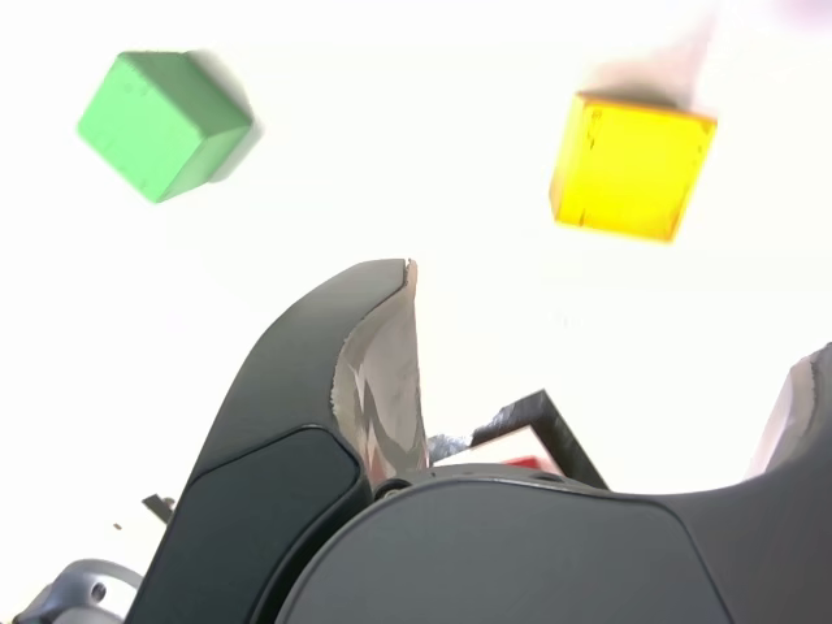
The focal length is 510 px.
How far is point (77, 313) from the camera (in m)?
0.286
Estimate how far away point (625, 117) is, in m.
0.160
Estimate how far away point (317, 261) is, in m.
0.244
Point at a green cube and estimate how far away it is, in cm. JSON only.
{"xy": [163, 124], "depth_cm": 18.5}
